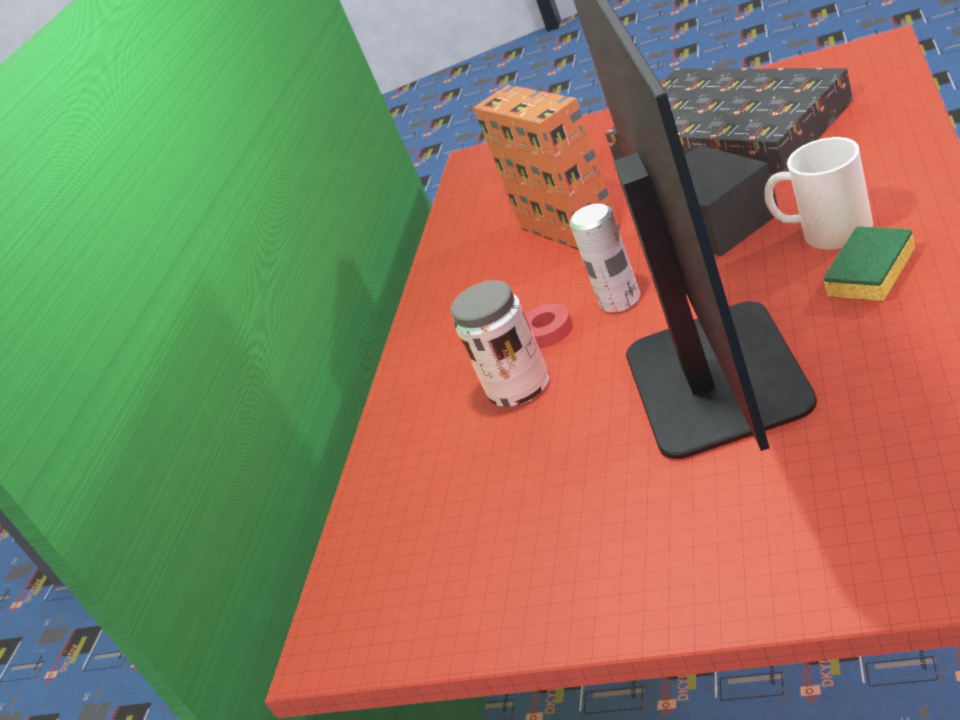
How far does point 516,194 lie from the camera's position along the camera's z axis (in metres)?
1.604

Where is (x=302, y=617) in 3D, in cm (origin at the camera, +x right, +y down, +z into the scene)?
(-18.7, 27.1, 117.4)

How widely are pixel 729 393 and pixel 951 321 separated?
241mm

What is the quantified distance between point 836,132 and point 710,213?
0.304 m

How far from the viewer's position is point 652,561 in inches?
41.74

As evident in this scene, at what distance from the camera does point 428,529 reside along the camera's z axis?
121.2 cm

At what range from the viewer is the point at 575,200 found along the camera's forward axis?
1.499 m

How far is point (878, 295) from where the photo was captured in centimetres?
123.2

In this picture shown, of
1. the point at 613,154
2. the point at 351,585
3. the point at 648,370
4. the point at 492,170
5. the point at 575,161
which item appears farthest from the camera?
the point at 492,170

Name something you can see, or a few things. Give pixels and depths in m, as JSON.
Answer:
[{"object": "sponge", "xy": [869, 263], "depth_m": 1.252}]

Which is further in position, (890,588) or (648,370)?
(648,370)

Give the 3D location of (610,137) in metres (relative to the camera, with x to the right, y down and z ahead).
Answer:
(0.197, -0.336, 1.689)

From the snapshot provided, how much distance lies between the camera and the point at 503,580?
1.111 metres

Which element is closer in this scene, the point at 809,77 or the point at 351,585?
the point at 351,585

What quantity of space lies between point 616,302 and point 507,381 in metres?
0.190

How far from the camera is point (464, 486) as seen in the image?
1.246 m

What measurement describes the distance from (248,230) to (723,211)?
1.955 ft

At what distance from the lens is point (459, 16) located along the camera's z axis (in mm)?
4162
